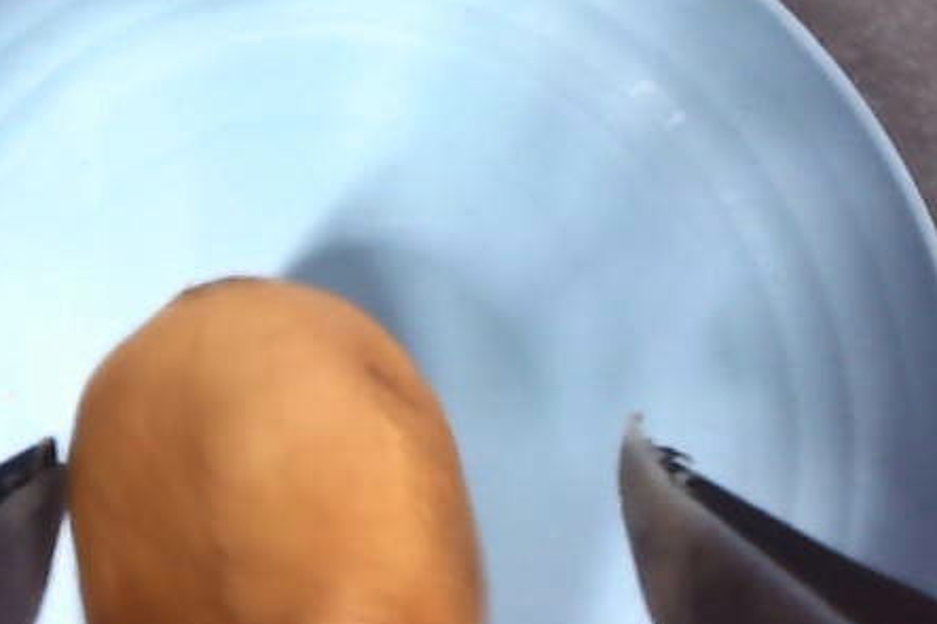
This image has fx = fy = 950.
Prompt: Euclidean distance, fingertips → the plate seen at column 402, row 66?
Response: 0.071m.

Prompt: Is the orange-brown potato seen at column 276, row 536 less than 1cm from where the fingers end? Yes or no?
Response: No.

